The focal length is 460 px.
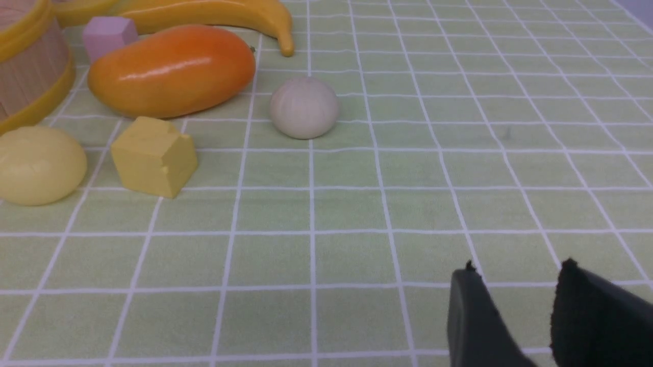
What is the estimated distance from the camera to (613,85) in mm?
419

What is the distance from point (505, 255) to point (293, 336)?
0.434 feet

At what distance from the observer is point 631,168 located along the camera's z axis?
1.099 feet

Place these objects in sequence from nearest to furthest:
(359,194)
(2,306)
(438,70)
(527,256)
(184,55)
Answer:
(2,306) → (527,256) → (359,194) → (184,55) → (438,70)

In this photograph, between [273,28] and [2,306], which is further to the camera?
[273,28]

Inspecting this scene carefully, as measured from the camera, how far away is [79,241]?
0.870 feet

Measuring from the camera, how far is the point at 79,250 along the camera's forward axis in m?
0.261

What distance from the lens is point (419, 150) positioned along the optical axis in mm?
338

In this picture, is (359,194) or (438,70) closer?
(359,194)

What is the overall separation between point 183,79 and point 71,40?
0.194m

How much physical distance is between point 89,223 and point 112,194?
0.025 m

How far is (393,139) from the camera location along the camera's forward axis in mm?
346

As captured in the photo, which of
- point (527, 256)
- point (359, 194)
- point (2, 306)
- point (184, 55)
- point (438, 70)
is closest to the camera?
point (2, 306)

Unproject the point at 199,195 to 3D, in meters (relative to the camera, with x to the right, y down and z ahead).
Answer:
(-0.087, 0.002, 0.296)

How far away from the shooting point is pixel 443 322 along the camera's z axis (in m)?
0.236

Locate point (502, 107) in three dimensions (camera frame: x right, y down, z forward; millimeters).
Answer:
(137, -70, 385)

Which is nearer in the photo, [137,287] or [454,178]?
[137,287]

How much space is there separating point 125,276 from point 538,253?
0.234 meters

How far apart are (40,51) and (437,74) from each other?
31.6cm

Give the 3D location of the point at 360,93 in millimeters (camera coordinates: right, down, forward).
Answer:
(20, -84, 392)

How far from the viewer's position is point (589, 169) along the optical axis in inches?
13.06

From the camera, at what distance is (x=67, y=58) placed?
1.240ft

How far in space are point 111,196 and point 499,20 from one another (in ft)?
1.416
